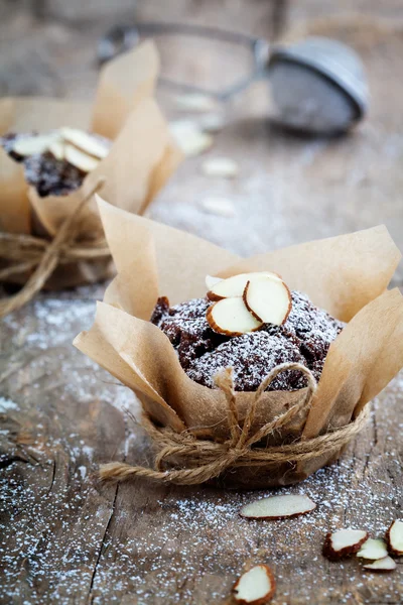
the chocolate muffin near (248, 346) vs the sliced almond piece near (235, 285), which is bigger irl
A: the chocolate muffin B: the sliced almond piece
A: the chocolate muffin
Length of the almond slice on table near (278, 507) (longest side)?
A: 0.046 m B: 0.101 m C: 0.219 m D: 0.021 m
D: 0.021 m
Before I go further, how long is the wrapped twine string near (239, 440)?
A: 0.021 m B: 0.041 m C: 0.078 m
C: 0.078 m
